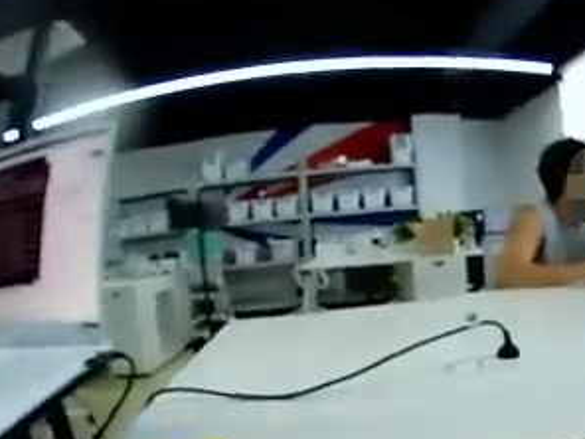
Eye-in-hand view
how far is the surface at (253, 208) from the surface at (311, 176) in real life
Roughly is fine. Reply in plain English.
About 0.8 metres.

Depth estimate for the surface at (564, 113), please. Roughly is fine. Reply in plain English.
I'd estimate 3.7 metres.

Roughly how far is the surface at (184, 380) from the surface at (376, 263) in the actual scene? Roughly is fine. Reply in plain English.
2.5 metres

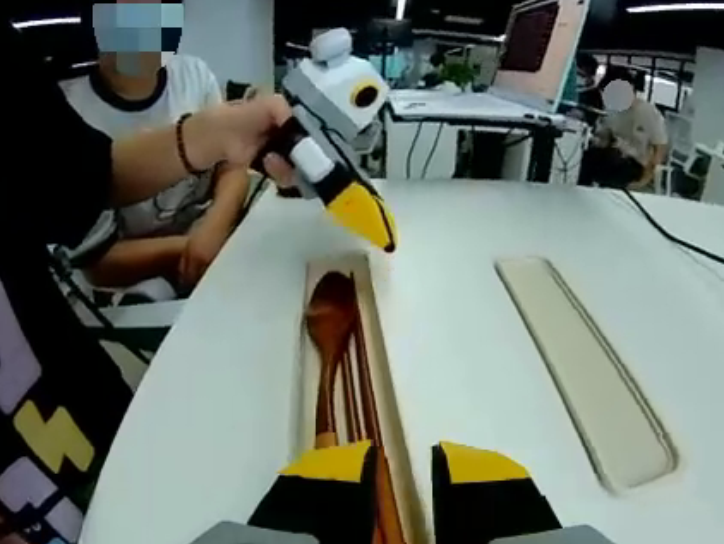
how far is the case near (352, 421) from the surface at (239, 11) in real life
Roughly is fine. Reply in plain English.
About 4.6 metres.

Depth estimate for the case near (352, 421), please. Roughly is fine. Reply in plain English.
I'd estimate 0.2 metres.

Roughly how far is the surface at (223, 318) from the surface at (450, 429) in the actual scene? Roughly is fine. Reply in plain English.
0.2 metres

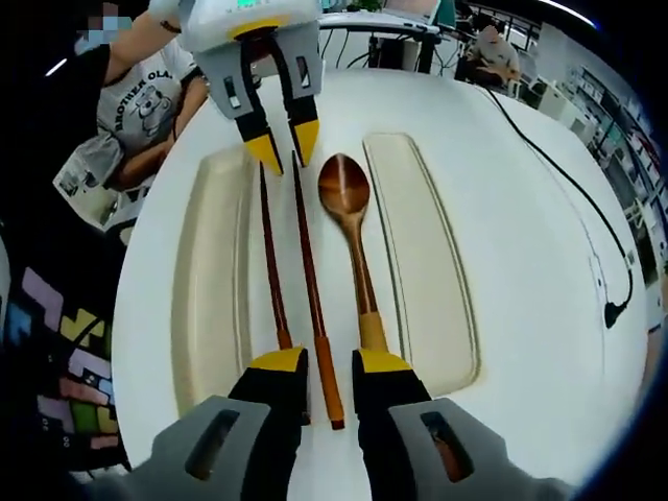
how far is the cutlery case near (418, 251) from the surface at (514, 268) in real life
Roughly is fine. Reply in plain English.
About 0.1 metres.

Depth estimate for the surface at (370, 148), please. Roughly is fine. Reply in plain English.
I'd estimate 0.2 metres.

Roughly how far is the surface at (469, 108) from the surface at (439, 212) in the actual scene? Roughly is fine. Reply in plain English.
0.3 metres

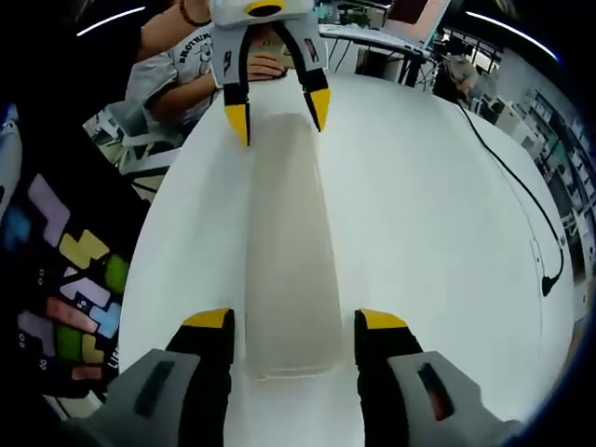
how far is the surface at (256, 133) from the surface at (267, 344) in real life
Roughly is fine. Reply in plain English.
About 0.2 metres.

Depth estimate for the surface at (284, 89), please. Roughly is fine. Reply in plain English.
I'd estimate 0.3 metres.

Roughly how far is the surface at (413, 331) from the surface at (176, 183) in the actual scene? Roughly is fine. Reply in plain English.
0.3 metres

